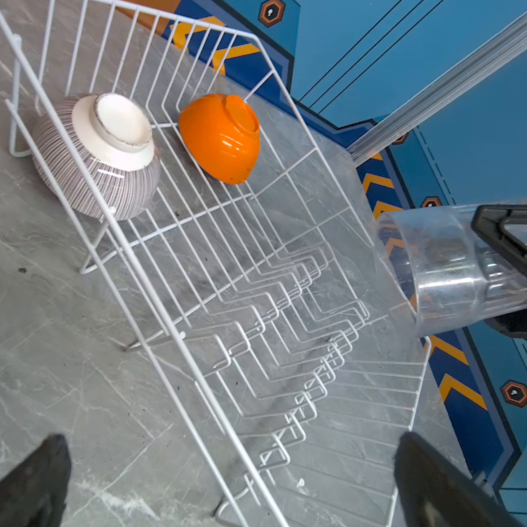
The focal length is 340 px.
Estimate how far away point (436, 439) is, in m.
0.60
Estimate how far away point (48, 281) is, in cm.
27.2
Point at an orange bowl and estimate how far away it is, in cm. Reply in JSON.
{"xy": [219, 124], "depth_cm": 39.6}
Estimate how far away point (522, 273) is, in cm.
19.0
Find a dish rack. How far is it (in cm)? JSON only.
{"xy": [292, 336], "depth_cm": 44.3}
